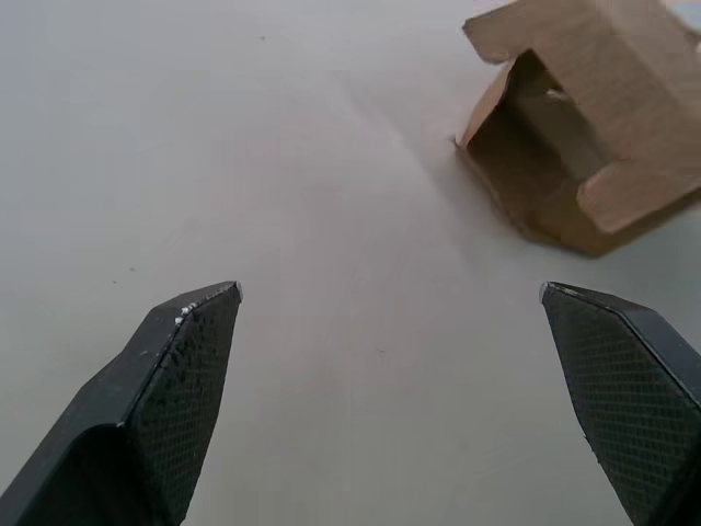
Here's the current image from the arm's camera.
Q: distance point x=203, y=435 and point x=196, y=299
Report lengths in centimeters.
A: 2.4 centimeters.
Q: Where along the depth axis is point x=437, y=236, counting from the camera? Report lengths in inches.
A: 7.3 inches.
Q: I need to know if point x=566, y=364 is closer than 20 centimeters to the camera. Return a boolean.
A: True
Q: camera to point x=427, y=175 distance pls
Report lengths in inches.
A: 8.1 inches.
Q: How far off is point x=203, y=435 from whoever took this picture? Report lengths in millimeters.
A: 76 millimeters.
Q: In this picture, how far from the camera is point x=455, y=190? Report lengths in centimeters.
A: 20.6 centimeters.
